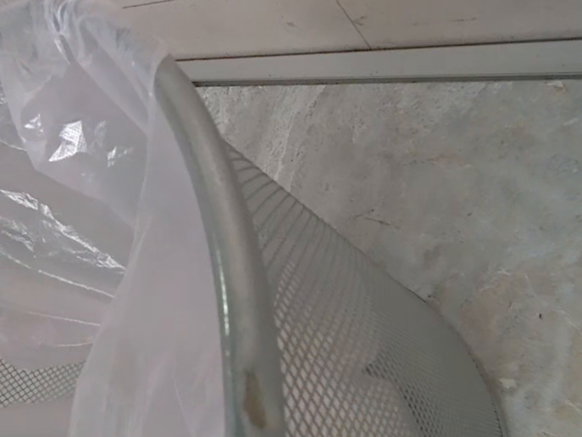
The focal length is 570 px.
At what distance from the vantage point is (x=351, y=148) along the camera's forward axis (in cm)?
43.6

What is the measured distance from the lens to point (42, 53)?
182 mm

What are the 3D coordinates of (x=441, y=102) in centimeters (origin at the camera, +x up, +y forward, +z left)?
(7.3, 41.0, -9.7)

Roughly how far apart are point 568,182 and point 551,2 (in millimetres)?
99

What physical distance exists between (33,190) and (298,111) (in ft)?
0.902

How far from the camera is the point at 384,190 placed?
413 mm

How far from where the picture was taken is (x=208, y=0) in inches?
17.86

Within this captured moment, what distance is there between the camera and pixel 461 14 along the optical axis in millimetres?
399

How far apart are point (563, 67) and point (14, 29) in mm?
323

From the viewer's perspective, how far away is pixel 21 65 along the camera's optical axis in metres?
0.192

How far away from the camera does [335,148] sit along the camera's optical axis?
1.450 feet

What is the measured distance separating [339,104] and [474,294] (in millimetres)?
168

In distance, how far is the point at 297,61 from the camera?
1.604 ft

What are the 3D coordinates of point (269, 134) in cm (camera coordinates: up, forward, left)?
(6.5, 48.0, 2.2)

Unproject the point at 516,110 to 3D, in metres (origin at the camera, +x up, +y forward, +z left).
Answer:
(0.062, 0.383, -0.134)

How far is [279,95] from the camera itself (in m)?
0.487
